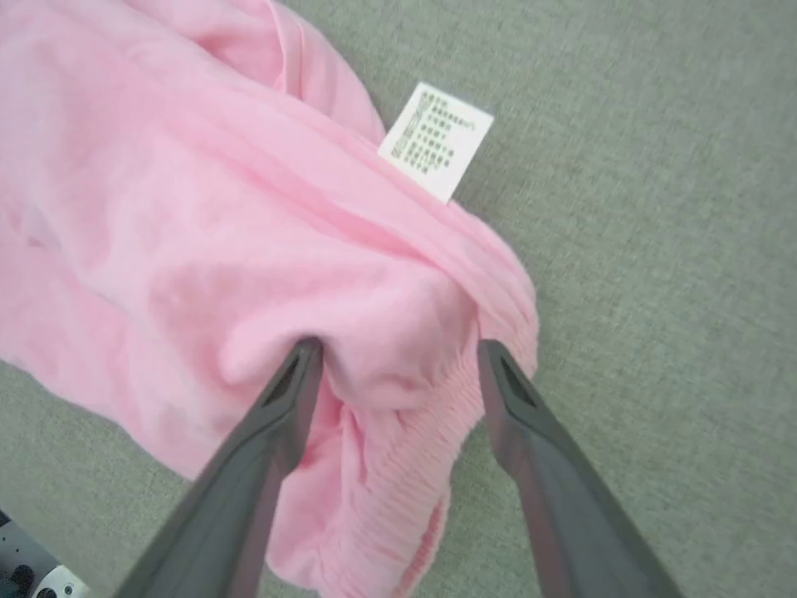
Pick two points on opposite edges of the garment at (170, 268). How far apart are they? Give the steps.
True size ≈ 16.5 cm
Edge pixels: (70, 402), (334, 50)
Apparent size = √((334 − 70)² + (402 − 50)²) = 440 px
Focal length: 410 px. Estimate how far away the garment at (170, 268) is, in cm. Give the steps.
Depth = focal length × true size ÷ apparent size = 410 × 16.5 ÷ 440 = 15.4 cm
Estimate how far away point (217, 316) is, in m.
0.12
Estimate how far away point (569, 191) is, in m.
0.15
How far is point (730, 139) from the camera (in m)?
0.15
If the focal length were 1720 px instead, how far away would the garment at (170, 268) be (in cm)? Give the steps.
Depth = focal length × true size ÷ apparent size = 1720 × 16.5 ÷ 440 = 64.5 cm
